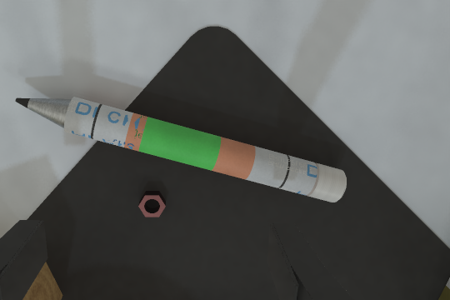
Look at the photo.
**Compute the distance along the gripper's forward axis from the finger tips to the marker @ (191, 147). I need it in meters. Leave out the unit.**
0.023

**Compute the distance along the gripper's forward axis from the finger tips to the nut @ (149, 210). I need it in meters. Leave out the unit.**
0.033

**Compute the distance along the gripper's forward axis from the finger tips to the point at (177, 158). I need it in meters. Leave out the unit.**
0.024

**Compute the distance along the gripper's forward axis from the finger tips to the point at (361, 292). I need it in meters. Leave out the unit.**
0.038

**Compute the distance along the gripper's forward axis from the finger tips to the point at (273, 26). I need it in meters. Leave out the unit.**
0.039

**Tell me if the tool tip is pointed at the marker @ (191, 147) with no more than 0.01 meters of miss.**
No.

